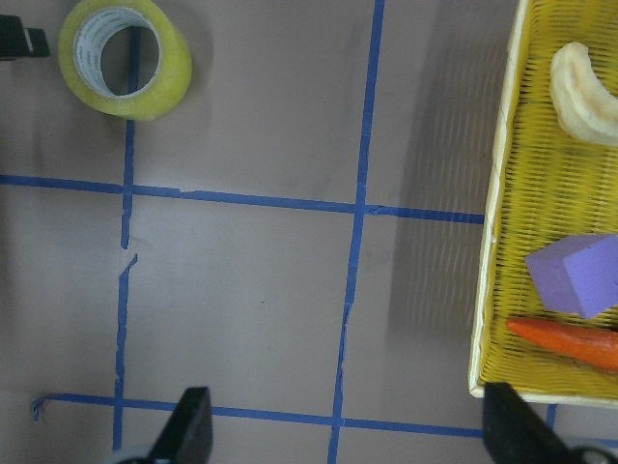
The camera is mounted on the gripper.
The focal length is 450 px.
Question: How far is pixel 463,275 to pixel 74,179, in meters? No need to be exact.
Answer: 0.42 m.

Question: Say the depth of pixel 320,307. Use meters. No need to be exact.
Answer: 0.48 m.

Question: Between pixel 284,347 and pixel 272,38, how far is it, in meters? No need to be exact.
Answer: 0.32 m.

Question: Give the depth of pixel 264,351 relative to the camera. Use meters. No need to be exact.
Answer: 0.48 m.

Question: Camera distance of pixel 74,179, in meters? No need to be exact.
Answer: 0.47 m.

Question: Is pixel 267,247 more than 1 m from where the picture was taken? (yes/no)
Answer: No.

Question: Can you tell how far pixel 272,38 is from the camera, in meters? No need to be exact.
Answer: 0.45 m.

